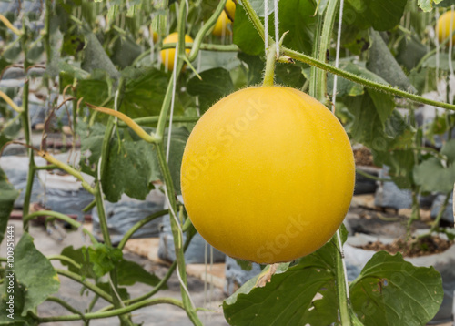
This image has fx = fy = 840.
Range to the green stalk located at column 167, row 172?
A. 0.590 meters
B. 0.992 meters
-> B
